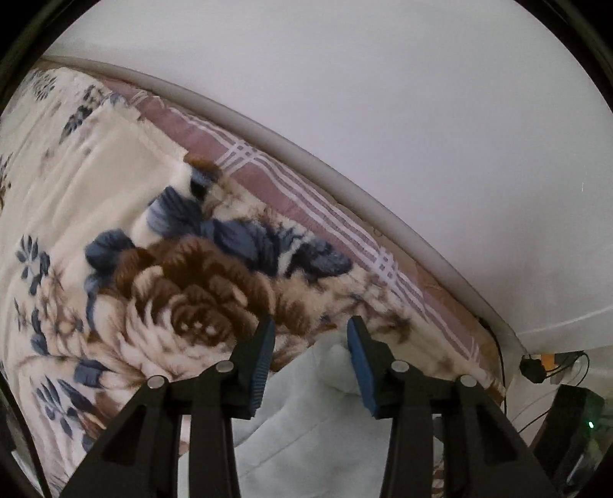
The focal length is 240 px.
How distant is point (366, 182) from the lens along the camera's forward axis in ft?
0.680

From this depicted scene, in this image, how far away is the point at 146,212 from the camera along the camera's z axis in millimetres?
152

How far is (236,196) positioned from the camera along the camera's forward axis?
180 millimetres

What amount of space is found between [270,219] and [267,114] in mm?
109

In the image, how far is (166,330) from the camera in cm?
13.3

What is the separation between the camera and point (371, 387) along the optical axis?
0.070m

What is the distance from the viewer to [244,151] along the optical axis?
192 millimetres

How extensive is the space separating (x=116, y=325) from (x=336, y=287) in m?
0.177

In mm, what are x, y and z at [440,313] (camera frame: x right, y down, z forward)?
(143, 57, 211)

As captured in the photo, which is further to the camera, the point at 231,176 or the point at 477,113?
the point at 231,176

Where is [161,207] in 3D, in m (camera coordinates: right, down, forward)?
(-0.112, -0.040, 0.156)

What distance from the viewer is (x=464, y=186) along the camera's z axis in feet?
0.469

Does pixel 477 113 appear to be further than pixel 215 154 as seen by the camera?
No

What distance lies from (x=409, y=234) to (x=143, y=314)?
24.9 centimetres

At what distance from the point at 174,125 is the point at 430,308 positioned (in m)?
0.307

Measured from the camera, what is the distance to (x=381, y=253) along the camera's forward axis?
212 mm

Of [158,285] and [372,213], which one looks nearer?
[158,285]
